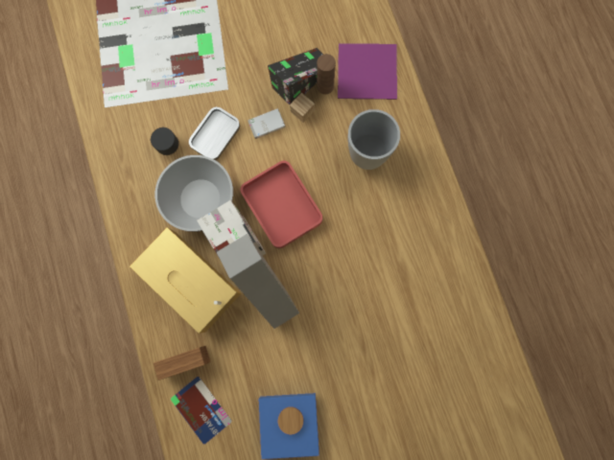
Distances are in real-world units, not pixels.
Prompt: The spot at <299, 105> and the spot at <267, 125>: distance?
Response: approximately 6.3 centimeters

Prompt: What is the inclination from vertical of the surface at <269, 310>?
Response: approximately 26 degrees

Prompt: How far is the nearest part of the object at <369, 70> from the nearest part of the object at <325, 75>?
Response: approximately 0.7 centimeters

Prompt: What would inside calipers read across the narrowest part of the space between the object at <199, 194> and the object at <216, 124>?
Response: approximately 2.2 centimeters

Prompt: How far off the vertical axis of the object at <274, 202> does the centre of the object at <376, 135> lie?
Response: approximately 16.7 centimeters

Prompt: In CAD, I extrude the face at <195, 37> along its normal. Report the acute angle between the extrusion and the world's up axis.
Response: approximately 0 degrees

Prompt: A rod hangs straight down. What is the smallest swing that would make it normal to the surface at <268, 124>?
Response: approximately 0 degrees

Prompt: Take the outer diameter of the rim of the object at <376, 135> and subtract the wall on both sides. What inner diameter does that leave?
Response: approximately 7.0 centimeters

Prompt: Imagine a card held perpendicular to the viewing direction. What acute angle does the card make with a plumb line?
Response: approximately 81 degrees

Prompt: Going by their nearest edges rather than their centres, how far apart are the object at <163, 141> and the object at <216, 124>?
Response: approximately 1.9 centimeters

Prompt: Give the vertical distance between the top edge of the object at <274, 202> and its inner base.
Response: approximately 1.6 centimeters

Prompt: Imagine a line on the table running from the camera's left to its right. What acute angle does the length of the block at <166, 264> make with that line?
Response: approximately 42 degrees

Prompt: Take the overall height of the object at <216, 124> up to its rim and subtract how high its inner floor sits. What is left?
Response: approximately 0.8 centimeters

